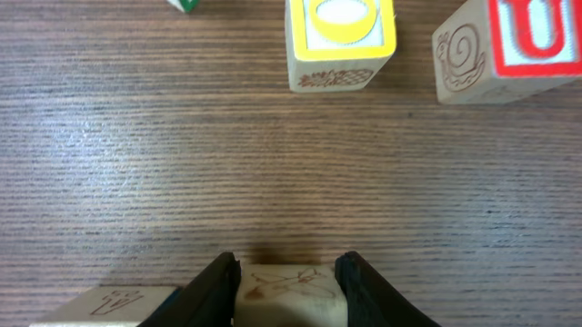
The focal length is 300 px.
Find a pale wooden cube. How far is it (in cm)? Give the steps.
Pixel: (289, 295)
Edge pixels: (236, 296), (344, 296)
Apparent size = 344 - 236 = 108 px
Physical size ≈ 3.0 cm
Distance = focal length · physical size / apparent size = 300 · 3.0 / 108 = 8.3 cm
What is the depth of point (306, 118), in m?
0.113
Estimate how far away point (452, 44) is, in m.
0.103
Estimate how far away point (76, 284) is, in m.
0.105
